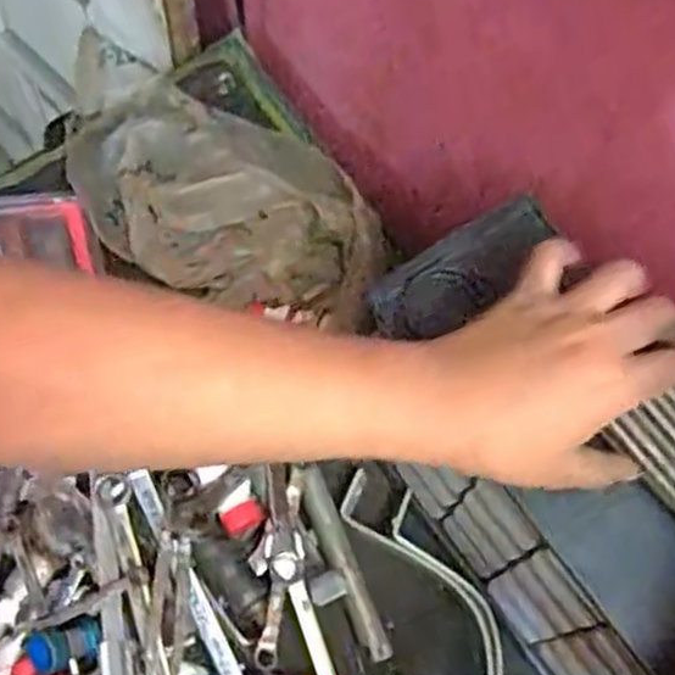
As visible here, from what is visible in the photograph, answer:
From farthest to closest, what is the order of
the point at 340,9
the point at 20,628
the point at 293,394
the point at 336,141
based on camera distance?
the point at 336,141 > the point at 340,9 > the point at 20,628 > the point at 293,394

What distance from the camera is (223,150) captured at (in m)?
0.741

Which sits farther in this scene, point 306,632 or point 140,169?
point 140,169

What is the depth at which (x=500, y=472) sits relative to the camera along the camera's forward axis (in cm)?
42.9

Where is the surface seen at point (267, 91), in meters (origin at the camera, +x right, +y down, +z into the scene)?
(-0.065, -0.212, 0.834)

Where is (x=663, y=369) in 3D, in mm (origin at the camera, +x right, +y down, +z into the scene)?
(157, 18, 437)

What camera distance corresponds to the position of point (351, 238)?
2.418 ft

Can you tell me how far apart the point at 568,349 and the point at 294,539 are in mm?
289

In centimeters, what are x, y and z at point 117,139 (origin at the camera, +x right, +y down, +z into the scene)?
(-18.4, -15.9, 76.3)

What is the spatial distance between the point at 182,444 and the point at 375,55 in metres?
0.452

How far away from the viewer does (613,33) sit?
50.5 cm

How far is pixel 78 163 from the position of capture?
2.484ft

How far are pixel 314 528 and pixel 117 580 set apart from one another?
0.500 feet

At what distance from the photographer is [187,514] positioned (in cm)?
62.3

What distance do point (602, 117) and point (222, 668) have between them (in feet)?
1.430

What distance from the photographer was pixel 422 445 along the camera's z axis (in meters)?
0.405

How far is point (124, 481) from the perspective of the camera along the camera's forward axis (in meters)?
0.648

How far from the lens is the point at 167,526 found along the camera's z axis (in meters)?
0.619

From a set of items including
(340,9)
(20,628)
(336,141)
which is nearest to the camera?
(20,628)

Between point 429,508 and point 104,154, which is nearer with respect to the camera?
point 429,508

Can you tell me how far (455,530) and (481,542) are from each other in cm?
2.2

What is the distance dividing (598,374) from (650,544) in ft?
0.393
